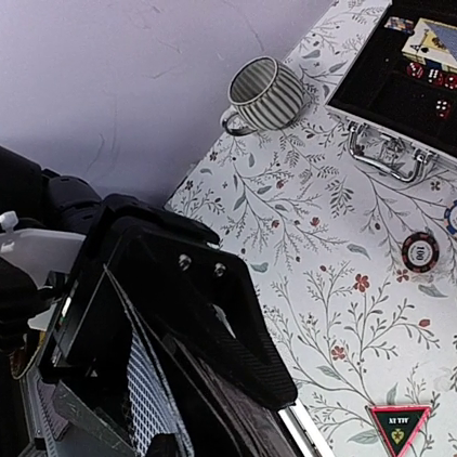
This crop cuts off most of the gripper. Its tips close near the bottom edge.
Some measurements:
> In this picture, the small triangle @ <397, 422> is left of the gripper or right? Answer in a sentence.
Compared with the jaws, the small triangle @ <397, 422> is off to the right.
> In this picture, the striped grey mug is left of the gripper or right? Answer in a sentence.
Compared with the jaws, the striped grey mug is off to the right.
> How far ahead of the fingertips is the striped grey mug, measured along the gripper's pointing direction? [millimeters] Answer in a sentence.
The fingertips would draw even with the striped grey mug after a forward move of 417mm.
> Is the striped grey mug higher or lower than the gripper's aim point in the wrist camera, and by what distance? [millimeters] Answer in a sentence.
According to the wrist camera, the striped grey mug sits relative to the claw's center line at 95mm up.
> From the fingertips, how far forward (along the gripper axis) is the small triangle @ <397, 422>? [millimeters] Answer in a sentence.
Ignoring sideways offset, the small triangle @ <397, 422> is ahead of the fingertips along the gripper's pointing direction by 124mm.
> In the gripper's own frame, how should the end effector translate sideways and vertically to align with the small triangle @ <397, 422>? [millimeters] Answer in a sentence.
To line the gripper up with the small triangle @ <397, 422> in its own frame, it should move 206mm right and 171mm down.
